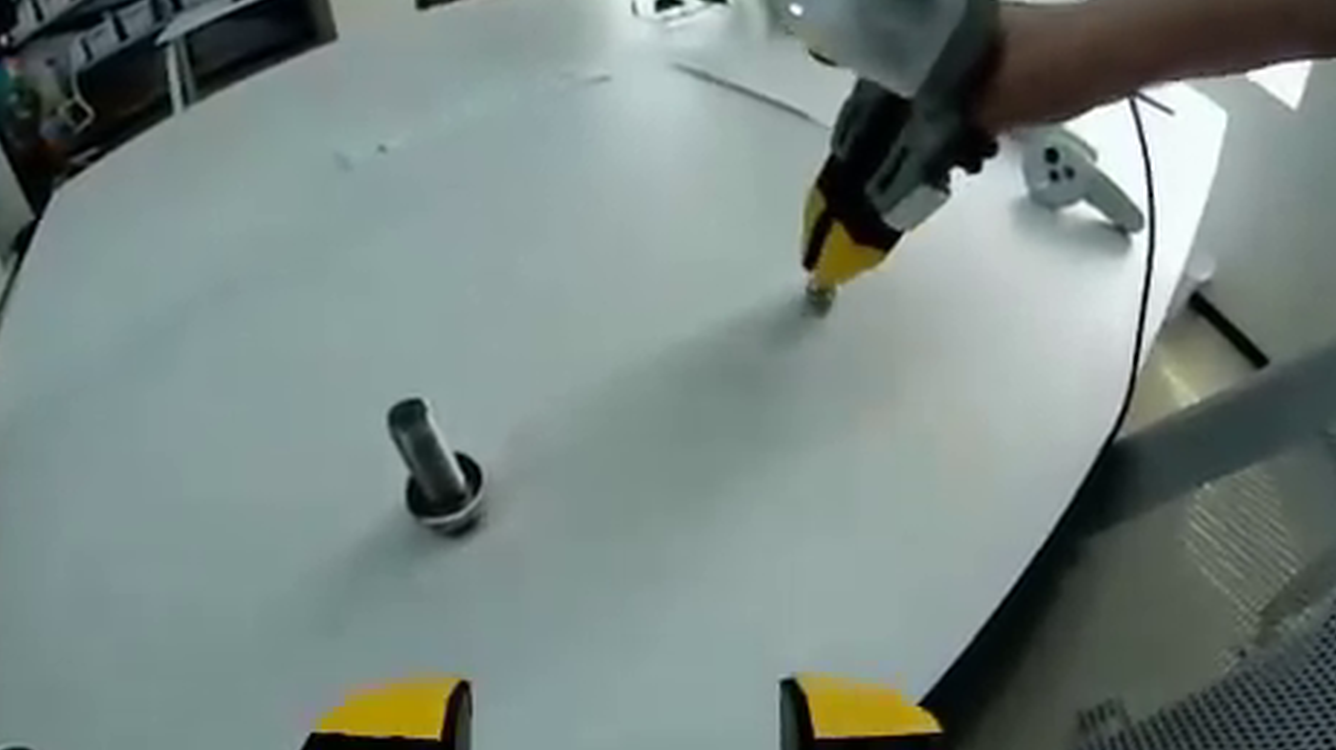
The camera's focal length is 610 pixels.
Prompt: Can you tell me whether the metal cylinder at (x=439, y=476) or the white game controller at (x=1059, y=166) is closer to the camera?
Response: the metal cylinder

